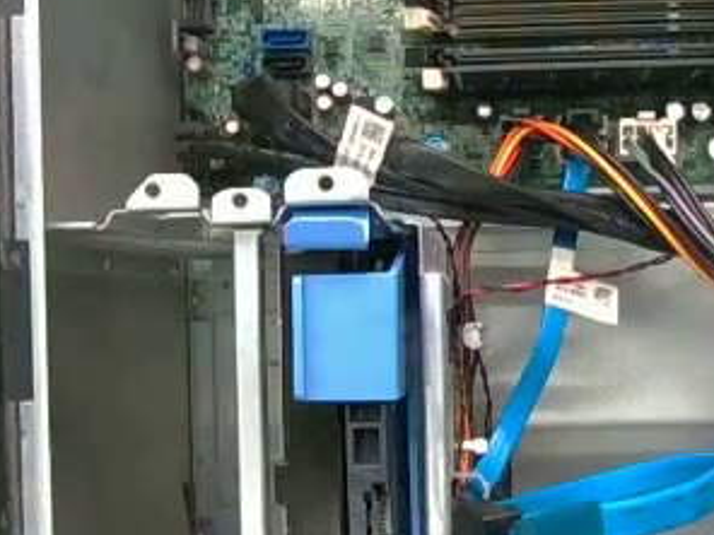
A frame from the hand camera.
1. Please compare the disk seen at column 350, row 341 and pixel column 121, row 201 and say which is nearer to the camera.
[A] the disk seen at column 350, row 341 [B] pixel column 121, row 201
A
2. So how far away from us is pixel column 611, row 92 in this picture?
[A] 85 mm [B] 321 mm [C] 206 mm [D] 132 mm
B
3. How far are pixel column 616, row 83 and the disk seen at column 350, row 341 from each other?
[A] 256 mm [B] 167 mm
B
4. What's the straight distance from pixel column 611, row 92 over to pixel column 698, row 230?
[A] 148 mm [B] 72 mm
B
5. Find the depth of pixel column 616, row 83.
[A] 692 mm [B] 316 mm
B
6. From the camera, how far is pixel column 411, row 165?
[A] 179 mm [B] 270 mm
B
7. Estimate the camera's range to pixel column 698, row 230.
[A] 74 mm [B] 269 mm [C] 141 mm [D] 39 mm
B
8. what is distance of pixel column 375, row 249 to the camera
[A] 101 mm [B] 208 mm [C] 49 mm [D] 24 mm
B
